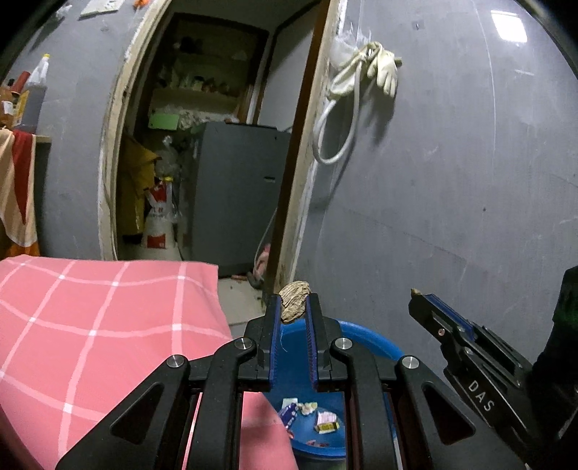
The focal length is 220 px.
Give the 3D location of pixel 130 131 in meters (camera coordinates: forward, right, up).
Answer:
(1.235, -1.248, 0.878)

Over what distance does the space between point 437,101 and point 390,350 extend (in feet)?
2.233

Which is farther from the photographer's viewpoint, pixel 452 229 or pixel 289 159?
pixel 289 159

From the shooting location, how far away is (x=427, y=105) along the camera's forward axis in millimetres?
487

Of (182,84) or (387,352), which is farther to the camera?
(182,84)

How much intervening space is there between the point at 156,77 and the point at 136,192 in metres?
0.998

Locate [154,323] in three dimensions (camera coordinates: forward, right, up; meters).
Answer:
(0.189, -0.141, -0.083)

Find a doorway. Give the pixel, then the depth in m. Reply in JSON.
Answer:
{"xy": [217, 144], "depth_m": 0.934}

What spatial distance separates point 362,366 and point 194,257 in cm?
114.7

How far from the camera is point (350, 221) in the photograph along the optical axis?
80.8 cm

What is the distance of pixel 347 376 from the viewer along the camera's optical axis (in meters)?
0.064

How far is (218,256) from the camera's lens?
45.91 inches

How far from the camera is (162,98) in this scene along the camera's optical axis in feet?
4.265

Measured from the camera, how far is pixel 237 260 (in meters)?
1.238

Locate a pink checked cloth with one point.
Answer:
(90, 318)

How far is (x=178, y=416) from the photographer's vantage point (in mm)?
46

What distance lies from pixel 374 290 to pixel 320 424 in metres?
0.474

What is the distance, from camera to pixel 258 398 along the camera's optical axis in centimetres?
14.9

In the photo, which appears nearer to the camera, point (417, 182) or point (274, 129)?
point (417, 182)

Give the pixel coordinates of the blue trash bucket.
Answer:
(364, 337)

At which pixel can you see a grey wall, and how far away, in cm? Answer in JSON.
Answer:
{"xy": [451, 180], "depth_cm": 46.9}

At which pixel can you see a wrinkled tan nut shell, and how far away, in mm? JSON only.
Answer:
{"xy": [294, 300], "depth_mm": 117}
